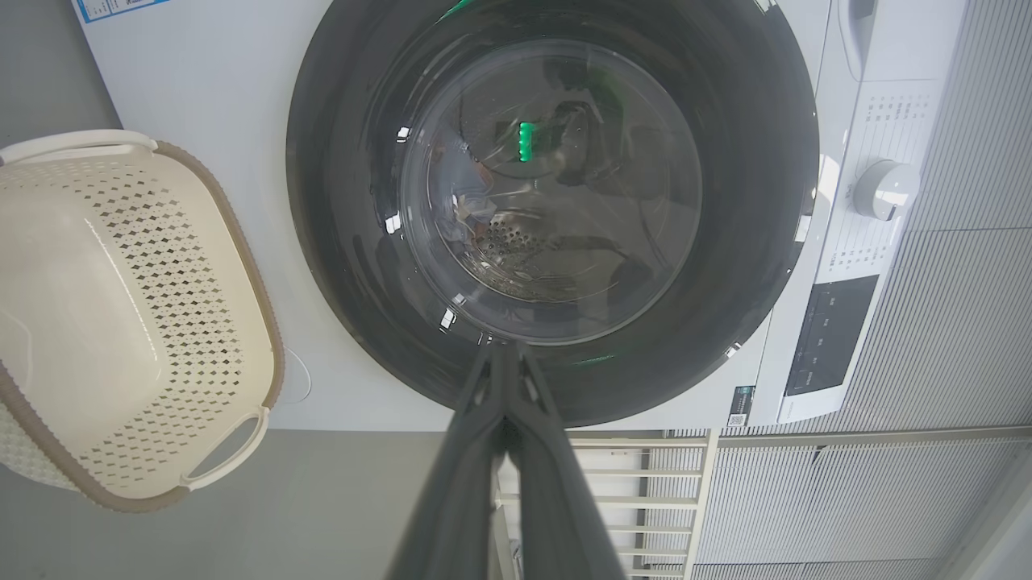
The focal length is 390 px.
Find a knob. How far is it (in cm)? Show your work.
Location: (890, 180)
Edge pixels: (878, 219), (893, 161)
Apparent span = sqrt((893 - 878)**2 + (219 - 161)**2) = 60 px
Actual span ~ 5.6 cm
Distance from the camera = focal length * actual span / apparent span = 390 * 5.6 / 60 = 36.4 cm
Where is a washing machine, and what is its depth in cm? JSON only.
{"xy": [597, 180], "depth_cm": 39.7}
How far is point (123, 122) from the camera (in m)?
0.40
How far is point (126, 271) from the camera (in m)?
0.42
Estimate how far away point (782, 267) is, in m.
0.36
